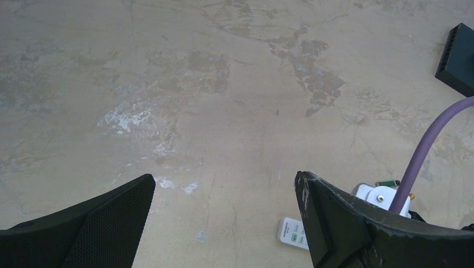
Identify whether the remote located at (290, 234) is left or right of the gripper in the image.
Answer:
right
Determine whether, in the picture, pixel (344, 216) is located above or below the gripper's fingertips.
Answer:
below
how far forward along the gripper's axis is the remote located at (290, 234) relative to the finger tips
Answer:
4.4 cm
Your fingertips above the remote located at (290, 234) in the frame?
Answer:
yes
